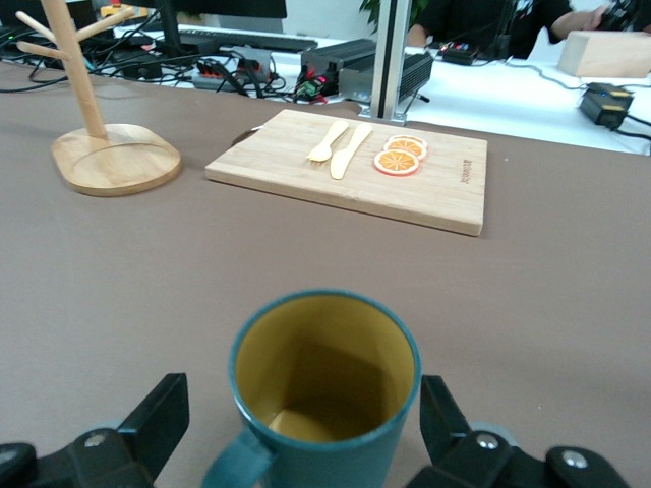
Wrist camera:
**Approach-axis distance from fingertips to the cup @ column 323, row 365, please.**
Estimated 6.6 centimetres.

